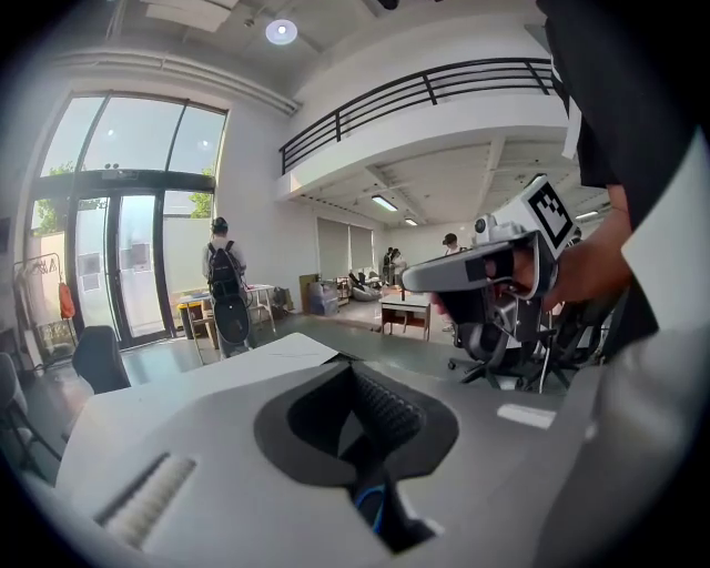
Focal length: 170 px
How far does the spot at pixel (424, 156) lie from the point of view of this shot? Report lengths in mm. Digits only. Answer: 2157
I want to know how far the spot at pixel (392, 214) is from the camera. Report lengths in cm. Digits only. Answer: 524.4
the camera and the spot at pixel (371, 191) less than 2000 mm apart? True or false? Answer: false
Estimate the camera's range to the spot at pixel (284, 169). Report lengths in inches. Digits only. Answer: 121.2
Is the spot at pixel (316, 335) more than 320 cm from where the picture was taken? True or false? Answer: false
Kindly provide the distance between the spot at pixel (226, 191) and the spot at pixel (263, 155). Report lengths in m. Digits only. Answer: 1.169
